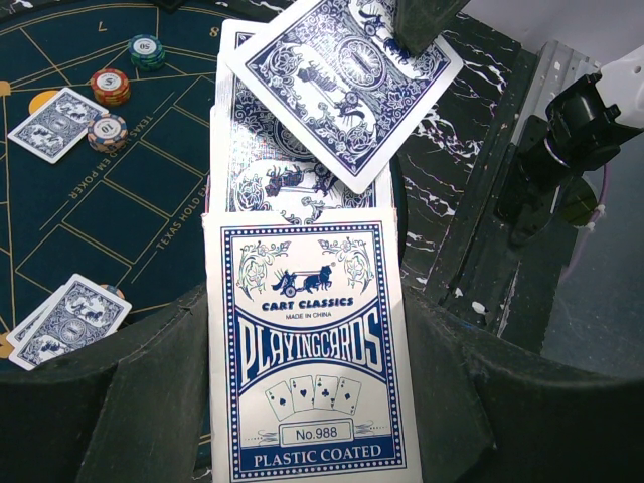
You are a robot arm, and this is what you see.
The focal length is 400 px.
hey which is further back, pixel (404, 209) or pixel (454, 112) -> Pixel (454, 112)
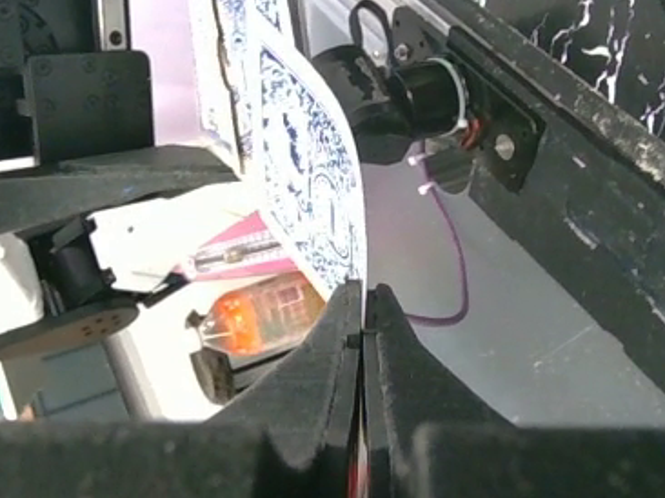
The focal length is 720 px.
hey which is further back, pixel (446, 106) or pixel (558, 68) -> Pixel (446, 106)
